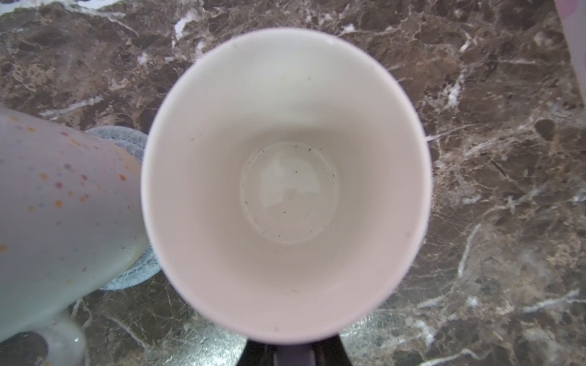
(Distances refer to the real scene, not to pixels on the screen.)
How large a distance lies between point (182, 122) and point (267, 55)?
3.4 centimetres

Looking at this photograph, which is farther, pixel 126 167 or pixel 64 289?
pixel 126 167

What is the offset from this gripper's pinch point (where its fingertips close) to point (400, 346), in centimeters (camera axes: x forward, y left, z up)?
(6.1, -8.4, -6.5)

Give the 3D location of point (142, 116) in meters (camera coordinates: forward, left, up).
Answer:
(0.156, 0.113, 0.047)

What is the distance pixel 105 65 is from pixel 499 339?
35.9 centimetres

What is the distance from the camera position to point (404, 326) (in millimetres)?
155

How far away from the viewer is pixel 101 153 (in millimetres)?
103

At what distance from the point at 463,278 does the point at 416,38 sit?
0.179 m

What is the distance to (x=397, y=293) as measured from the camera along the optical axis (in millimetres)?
156

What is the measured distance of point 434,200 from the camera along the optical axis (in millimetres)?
159

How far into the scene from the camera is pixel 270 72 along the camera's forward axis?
0.071m

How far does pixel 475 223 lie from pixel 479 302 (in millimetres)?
57

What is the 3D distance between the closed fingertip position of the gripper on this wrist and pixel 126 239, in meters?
0.089

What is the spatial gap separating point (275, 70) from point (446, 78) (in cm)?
16.3

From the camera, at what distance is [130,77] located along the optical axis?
156mm

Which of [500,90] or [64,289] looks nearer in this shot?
[64,289]

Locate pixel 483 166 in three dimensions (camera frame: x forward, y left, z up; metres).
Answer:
(0.161, -0.151, 0.012)

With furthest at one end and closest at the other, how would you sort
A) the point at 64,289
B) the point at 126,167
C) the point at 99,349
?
1. the point at 99,349
2. the point at 126,167
3. the point at 64,289

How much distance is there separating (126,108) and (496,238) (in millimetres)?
299

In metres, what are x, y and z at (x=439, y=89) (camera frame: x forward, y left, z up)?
(0.162, -0.117, 0.069)

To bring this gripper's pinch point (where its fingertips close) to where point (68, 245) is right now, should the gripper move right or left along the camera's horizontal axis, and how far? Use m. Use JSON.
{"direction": "left", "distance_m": 0.083}

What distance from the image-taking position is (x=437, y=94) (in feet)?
0.532

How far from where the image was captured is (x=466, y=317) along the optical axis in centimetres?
15.7

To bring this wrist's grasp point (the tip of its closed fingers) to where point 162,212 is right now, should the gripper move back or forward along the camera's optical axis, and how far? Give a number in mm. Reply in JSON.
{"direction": "back", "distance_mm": 31}

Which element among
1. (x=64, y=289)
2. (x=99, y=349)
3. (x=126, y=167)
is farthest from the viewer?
(x=99, y=349)

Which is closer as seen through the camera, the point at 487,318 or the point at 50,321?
the point at 50,321

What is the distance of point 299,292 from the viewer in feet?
0.239
